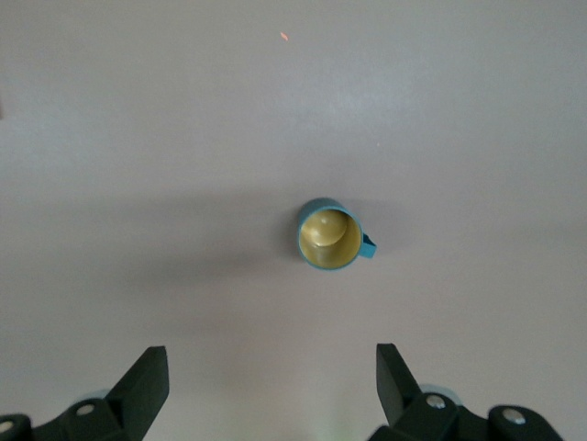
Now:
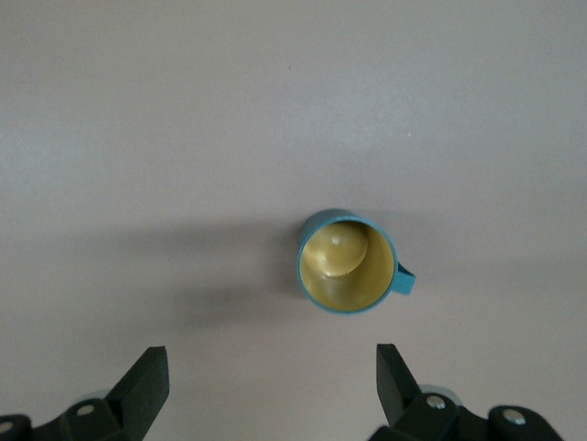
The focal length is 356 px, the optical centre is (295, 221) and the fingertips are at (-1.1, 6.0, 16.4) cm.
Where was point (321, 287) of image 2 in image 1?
[313, 253]
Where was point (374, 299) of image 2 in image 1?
[348, 261]
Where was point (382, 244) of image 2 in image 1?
[355, 225]
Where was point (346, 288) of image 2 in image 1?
[330, 254]
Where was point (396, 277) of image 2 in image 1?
[362, 246]
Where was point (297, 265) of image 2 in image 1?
[297, 238]
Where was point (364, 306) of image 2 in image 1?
[341, 265]
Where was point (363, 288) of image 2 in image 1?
[342, 254]
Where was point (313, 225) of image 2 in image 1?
[308, 210]
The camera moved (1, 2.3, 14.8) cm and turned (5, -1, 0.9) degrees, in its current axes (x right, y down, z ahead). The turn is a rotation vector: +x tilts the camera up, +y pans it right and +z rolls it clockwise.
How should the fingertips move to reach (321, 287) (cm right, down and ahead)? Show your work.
Match in image 1: (313, 253)
Lens distortion: small
Without the rotation = (313, 253) rotated by (-5, 1, -0.9) degrees = (320, 284)
Parallax in y = 284 − 287 = -3 px, too small to triangulate
Depth ≈ 35.2 cm
Right of the camera = (x − centre x) × depth ÷ focal length = (321 − 295) × 35.2 ÷ 356 = 2.6 cm
Down from the camera = (y − centre y) × depth ÷ focal length = (287 − 221) × 35.2 ÷ 356 = 6.5 cm
Offset = (right, down, depth) − fingertips = (2.6, 6.5, 35.2) − (-1.1, 6.0, 16.4) = (3.7, 0.5, 18.8) cm
Between the fingers? no
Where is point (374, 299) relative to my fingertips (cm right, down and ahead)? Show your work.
Match in image 1: (348, 261)
Lens distortion: small
Without the rotation = (348, 261) rotated by (-5, 1, -0.9) degrees = (356, 292)
Parallax in x = 356 − 374 = -18 px
Pixels from centre = 356 − 295 = 61 px
Depth = (focal length × move right − pixels from centre × move ahead) ÷ parallax = (356 × 1 − 61 × 14.8) ÷ (-18) = (356 − 902.8) ÷ (-18) = -546.8 ÷ (-18) = 30.4 cm
Right of the camera = (x − centre x) × depth ÷ focal length = (374 − 295) × 30.4 ÷ 356 = 6.7 cm
Down from the camera = (y − centre y) × depth ÷ focal length = (299 − 221) × 30.4 ÷ 356 = 6.7 cm
Offset = (right, down, depth) − fingertips = (6.7, 6.7, 30.4) − (-1.1, 6.0, 16.4) = (7.8, 0.7, 14.0) cm
Between the fingers? no
